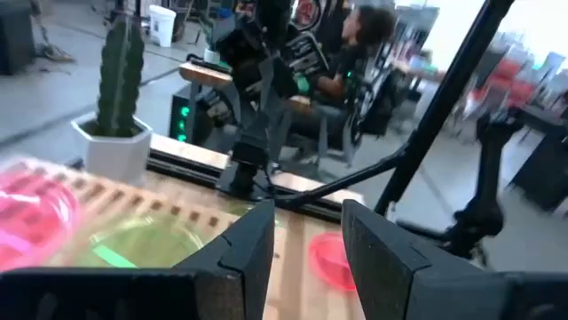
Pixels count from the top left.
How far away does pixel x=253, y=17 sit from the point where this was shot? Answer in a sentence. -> From where the picture was taken, pixel x=253, y=17 is about 35.9 cm away.
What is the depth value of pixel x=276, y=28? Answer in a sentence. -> The camera sees pixel x=276, y=28 at a depth of 39.8 cm.
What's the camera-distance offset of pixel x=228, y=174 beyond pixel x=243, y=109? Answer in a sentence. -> The depth gap between pixel x=243, y=109 and the farther pixel x=228, y=174 is 38.8 cm.
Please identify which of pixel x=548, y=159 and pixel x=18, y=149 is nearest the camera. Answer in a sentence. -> Of the two, pixel x=548, y=159 and pixel x=18, y=149, the one nearest the camera is pixel x=18, y=149.
